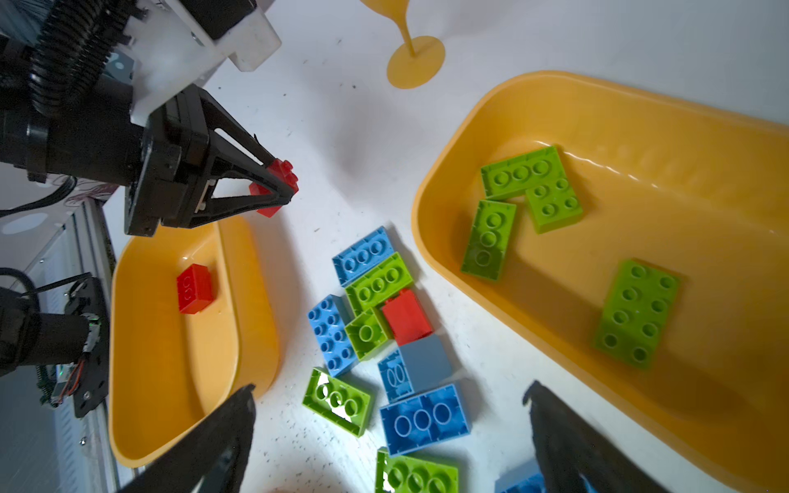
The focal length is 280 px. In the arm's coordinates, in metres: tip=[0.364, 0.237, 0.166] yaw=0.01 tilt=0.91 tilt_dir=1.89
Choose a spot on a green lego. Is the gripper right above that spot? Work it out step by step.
Green lego: pixel (338, 401)
Where the gripper would land: (457, 377)
Gap right in the picture ~ -0.107 m
Gap up in the picture ~ -0.020 m
Picture right, in the arm's axes = (cos(yaw), sin(yaw)) = (cos(0.01), sin(0.01)) = (1.000, 0.010)
Picture up, in the arm's axes = (-sin(yaw), cos(yaw)) = (-0.010, 1.000)
Move = gap right * picture right + gap up * picture up = -0.107 * (1.000, 0.010) + (-0.020) * (-0.010, 1.000) = (-0.107, -0.021) m
Goal = tip + move = (0.364, 0.237) + (-0.107, -0.021) = (0.257, 0.216) m
Length of the move = sqrt((-0.107)**2 + (-0.021)**2) = 0.109 m
Lined up (within 0.02 m)? 0.109 >= 0.02, so no
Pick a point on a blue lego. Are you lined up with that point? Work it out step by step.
Blue lego: pixel (414, 368)
Where the gripper would land: (457, 377)
Gap right in the picture ~ -0.026 m
Gap up in the picture ~ 0.006 m
Picture right, in the arm's axes = (cos(yaw), sin(yaw)) = (cos(0.01), sin(0.01)) = (1.000, 0.010)
Picture up, in the arm's axes = (-sin(yaw), cos(yaw)) = (-0.010, 1.000)
Move = gap right * picture right + gap up * picture up = -0.026 * (1.000, 0.010) + 0.006 * (-0.010, 1.000) = (-0.026, 0.006) m
Goal = tip + move = (0.364, 0.237) + (-0.026, 0.006) = (0.338, 0.243) m
Length of the move = sqrt((-0.026)**2 + 0.006**2) = 0.027 m
Lined up (within 0.02 m)? 0.027 >= 0.02, so no
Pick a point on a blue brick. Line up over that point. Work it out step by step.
Blue brick: pixel (425, 420)
Where the gripper would land: (457, 377)
Gap right in the picture ~ -0.025 m
Gap up in the picture ~ -0.028 m
Picture right, in the arm's axes = (cos(yaw), sin(yaw)) = (cos(0.01), sin(0.01)) = (1.000, 0.010)
Picture up, in the arm's axes = (-sin(yaw), cos(yaw)) = (-0.010, 1.000)
Move = gap right * picture right + gap up * picture up = -0.025 * (1.000, 0.010) + (-0.028) * (-0.010, 1.000) = (-0.025, -0.028) m
Goal = tip + move = (0.364, 0.237) + (-0.025, -0.028) = (0.339, 0.209) m
Length of the move = sqrt((-0.025)**2 + (-0.028)**2) = 0.038 m
Lined up before moving (within 0.02 m)? 0.038 >= 0.02, so no
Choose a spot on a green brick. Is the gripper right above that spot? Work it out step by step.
Green brick: pixel (642, 295)
Where the gripper would land: (457, 377)
Gap right in the picture ~ 0.130 m
Gap up in the picture ~ 0.049 m
Picture right, in the arm's axes = (cos(yaw), sin(yaw)) = (cos(0.01), sin(0.01)) = (1.000, 0.010)
Picture up, in the arm's axes = (-sin(yaw), cos(yaw)) = (-0.010, 1.000)
Move = gap right * picture right + gap up * picture up = 0.130 * (1.000, 0.010) + 0.049 * (-0.010, 1.000) = (0.130, 0.050) m
Goal = tip + move = (0.364, 0.237) + (0.130, 0.050) = (0.494, 0.287) m
Length of the move = sqrt(0.130**2 + 0.050**2) = 0.139 m
Lined up (within 0.02 m)? 0.139 >= 0.02, so no
